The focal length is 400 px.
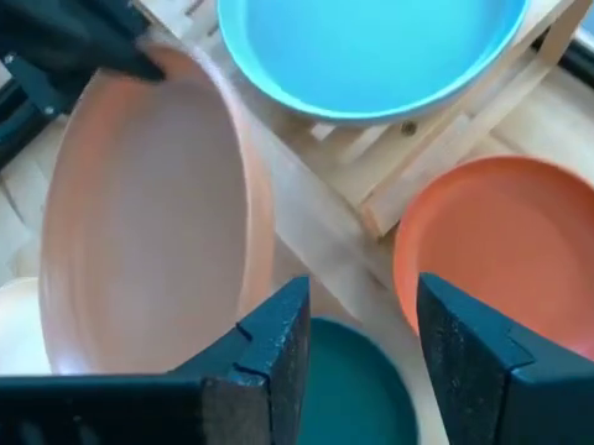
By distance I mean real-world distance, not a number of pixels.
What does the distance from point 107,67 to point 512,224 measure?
0.336m

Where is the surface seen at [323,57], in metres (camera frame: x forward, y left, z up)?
(0.245, -0.017, 0.101)

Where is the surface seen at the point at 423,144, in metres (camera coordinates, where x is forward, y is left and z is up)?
(0.240, -0.078, 0.048)

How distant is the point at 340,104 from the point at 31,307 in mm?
450

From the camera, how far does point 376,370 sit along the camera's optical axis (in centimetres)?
35.3

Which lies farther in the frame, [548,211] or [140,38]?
[548,211]

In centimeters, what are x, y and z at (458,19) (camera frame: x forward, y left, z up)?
(22.4, -9.4, 11.8)

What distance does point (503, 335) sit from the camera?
2.67 inches

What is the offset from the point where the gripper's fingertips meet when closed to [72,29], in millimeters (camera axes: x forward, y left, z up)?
(68, 114, 101)

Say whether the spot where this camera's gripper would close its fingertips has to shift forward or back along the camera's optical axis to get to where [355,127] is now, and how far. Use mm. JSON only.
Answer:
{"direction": "forward", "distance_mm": 135}

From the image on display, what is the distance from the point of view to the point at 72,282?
256 millimetres

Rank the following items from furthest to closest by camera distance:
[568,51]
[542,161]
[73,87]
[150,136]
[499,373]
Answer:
[73,87] → [568,51] → [542,161] → [150,136] → [499,373]

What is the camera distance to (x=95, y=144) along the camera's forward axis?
25.5 cm

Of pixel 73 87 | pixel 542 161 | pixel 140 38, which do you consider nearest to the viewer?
pixel 140 38

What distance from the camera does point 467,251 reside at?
1.176ft

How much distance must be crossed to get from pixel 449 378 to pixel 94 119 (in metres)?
0.246

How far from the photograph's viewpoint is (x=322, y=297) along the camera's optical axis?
1.304 ft

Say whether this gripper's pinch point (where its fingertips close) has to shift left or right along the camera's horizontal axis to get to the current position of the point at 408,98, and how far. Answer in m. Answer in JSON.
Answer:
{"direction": "right", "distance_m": 0.045}

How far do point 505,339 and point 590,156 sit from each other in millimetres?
384

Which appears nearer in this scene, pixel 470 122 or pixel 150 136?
pixel 150 136

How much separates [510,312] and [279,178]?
261mm

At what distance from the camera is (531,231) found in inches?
13.68

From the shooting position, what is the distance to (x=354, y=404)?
359 mm

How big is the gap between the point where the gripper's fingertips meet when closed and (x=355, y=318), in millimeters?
289

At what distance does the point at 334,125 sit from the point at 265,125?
0.057 metres

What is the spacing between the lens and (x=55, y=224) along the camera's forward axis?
25.9cm

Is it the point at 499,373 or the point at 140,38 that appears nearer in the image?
the point at 499,373
